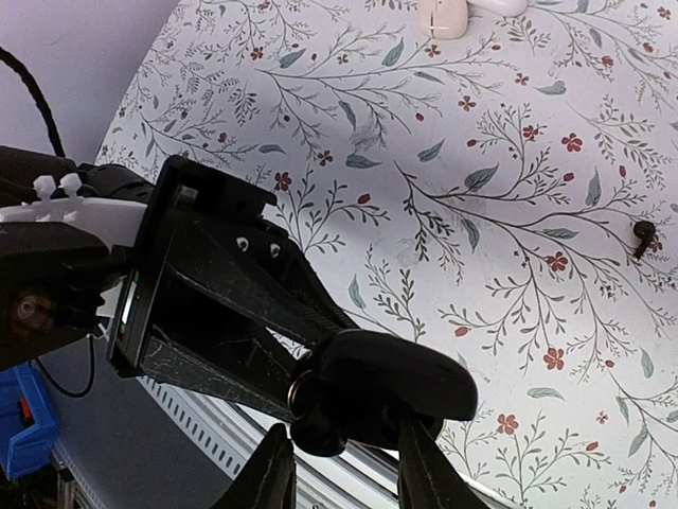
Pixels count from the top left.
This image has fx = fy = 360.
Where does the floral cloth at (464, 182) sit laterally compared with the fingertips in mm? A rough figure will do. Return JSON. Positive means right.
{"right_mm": 97}

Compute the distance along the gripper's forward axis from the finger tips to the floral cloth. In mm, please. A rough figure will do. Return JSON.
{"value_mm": 203}

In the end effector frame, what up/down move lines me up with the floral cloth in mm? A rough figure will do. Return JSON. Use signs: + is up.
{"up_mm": 22}

